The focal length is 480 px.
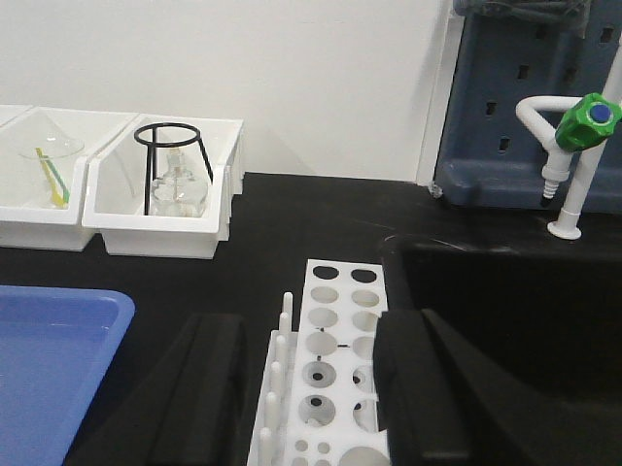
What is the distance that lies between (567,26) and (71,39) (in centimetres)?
70.5

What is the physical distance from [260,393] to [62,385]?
0.17 meters

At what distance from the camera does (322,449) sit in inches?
10.96

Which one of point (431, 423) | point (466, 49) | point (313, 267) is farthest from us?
point (466, 49)

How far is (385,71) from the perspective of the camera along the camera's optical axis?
29.43 inches

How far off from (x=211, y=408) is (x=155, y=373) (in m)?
0.02

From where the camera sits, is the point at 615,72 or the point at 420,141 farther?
the point at 420,141

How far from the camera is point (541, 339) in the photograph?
71.1 centimetres

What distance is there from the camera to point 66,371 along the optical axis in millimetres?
435

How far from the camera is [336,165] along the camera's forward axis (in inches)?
32.58

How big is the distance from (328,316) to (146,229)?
10.82 inches

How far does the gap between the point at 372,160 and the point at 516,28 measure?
28.5 centimetres

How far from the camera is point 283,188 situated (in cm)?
78.3

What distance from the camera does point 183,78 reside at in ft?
2.50

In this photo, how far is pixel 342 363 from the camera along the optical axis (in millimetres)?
332

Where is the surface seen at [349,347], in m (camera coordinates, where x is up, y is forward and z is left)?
(-0.092, 0.346, -0.028)

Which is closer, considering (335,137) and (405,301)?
(405,301)

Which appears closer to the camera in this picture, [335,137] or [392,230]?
[392,230]

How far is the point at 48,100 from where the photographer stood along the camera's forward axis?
2.584 feet

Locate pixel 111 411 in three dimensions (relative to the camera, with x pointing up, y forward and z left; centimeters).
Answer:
(-15.9, 40.3, 16.5)

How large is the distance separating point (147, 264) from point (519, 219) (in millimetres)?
532

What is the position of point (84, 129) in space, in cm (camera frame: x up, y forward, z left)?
(13.7, 73.7, 34.3)

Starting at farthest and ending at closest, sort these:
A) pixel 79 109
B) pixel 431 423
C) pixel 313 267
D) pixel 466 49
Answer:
pixel 79 109, pixel 466 49, pixel 313 267, pixel 431 423
